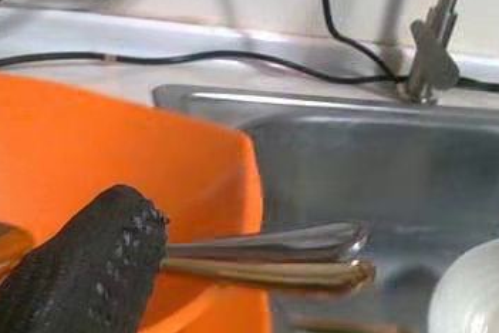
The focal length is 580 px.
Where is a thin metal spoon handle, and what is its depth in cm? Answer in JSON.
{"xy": [290, 278], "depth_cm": 15.8}
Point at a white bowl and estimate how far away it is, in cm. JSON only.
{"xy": [484, 309], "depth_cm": 51.7}
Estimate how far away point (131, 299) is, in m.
0.083
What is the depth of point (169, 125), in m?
0.268
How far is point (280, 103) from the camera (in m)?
0.483
